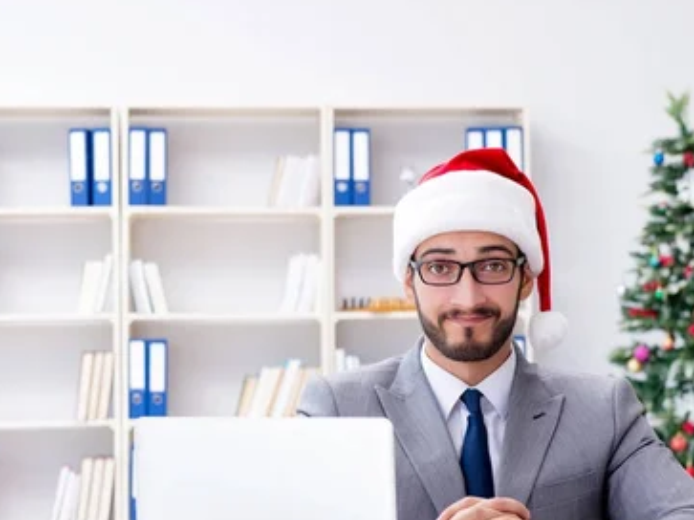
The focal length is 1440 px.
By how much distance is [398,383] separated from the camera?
268cm

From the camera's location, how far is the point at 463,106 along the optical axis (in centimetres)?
527

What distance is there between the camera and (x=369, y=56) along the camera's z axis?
18.1 feet

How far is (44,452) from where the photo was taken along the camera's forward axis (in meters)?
5.41

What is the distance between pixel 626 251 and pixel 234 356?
5.09 feet

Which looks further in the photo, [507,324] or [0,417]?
[0,417]

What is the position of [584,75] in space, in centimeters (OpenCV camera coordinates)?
(91, -71, 556)

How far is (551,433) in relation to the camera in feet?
8.55

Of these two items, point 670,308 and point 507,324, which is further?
point 670,308

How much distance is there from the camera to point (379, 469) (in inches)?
67.2

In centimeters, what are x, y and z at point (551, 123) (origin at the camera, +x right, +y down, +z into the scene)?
(78, -52, 553)

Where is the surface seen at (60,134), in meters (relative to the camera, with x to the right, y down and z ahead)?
(-1.09, -0.48, 5.50)

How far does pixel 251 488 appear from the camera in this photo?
5.72 feet

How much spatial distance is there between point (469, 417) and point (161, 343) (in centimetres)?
268

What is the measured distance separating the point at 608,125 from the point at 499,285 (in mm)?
3079

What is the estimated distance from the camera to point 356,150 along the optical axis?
523cm

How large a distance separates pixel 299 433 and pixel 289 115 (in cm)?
383

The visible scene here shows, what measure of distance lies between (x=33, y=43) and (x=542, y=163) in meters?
1.98

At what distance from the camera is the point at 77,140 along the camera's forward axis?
5.18 meters

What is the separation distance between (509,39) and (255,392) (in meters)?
1.67

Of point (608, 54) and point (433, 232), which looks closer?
point (433, 232)
